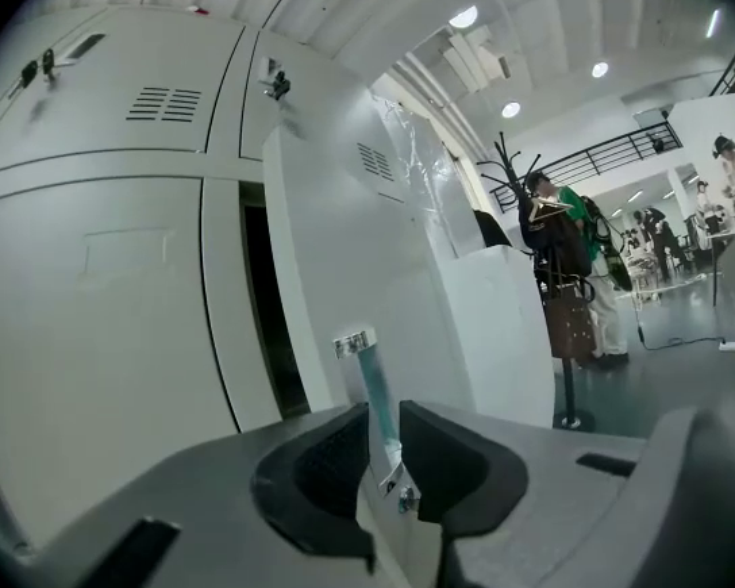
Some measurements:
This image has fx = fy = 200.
| the spot at pixel (477, 353) distance from lens (centimeters) | 30.3 |
| farther object (the spot at pixel (451, 353) | the spot at pixel (250, 199)) | spot at pixel (451, 353) |
| the spot at pixel (504, 219) vs the spot at pixel (560, 389) depth delta (centimeters) | 381.7 |
| viewer distance to the spot at pixel (483, 170) (centimeters) | 498.3 |
| the spot at pixel (289, 129) depth (centimeters) | 20.3 |
| distance from the spot at pixel (477, 353) to the spot at pixel (451, 353) (centimeters) | 5.5 |
